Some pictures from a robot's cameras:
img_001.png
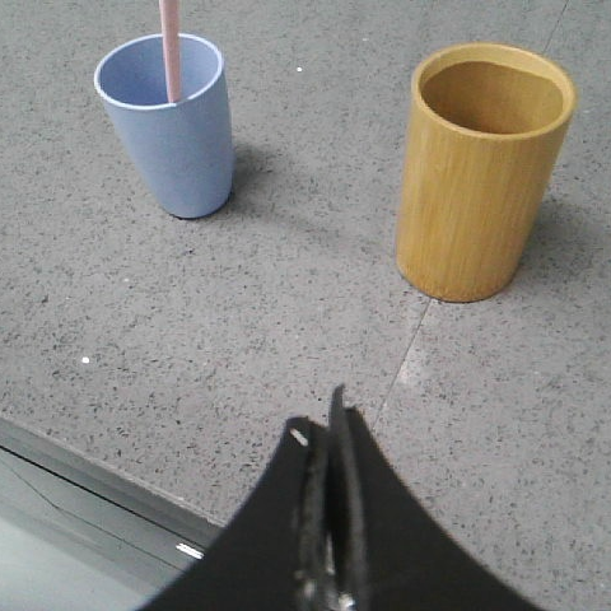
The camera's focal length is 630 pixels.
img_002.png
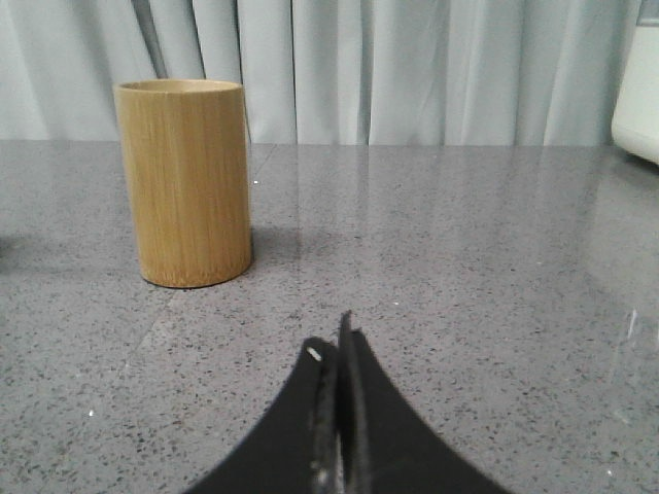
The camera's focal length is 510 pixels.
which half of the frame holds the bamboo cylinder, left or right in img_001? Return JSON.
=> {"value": "right"}
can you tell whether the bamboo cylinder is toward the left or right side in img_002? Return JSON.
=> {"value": "left"}
